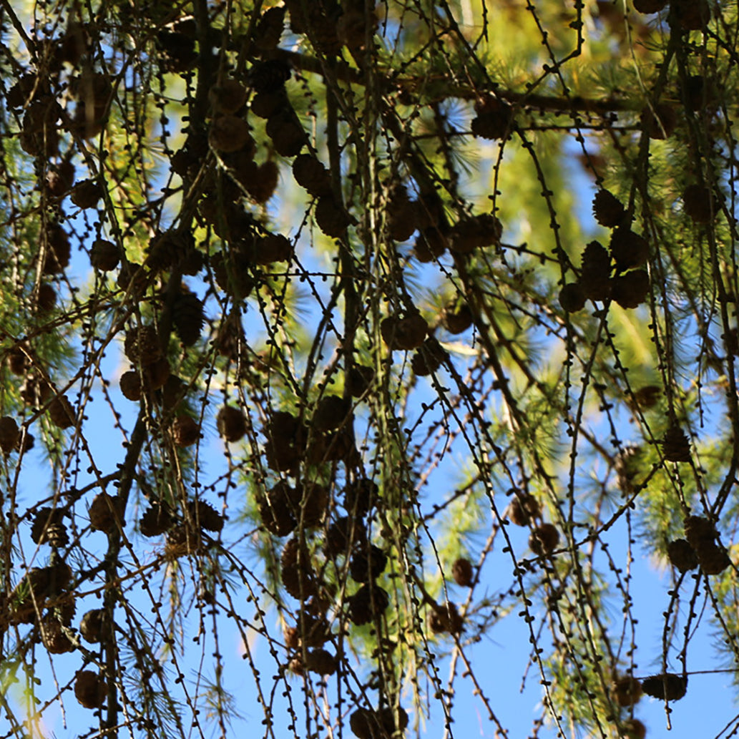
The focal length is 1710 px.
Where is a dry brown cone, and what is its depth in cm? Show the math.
Pixel: (596, 272)
Edge pixels: (594, 241), (596, 299)
Span in the image = sqrt((596 - 594)^2 + (299 - 241)^2) = 58 px
Real span ≈ 3.1 cm
Distance = focal length * real span / span in the image = 1710 * 3.1 / 58 = 91.4 cm
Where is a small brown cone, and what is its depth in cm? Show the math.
Pixel: (187, 317)
Edge pixels: (186, 292), (189, 345)
Span in the image = sqrt((189 - 186)^2 + (345 - 292)^2) = 53 px
Real span ≈ 2.9 cm
Distance = focal length * real span / span in the image = 1710 * 2.9 / 53 = 93.6 cm
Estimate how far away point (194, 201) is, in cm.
89.5
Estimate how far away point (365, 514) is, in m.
0.937
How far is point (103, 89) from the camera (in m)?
0.962
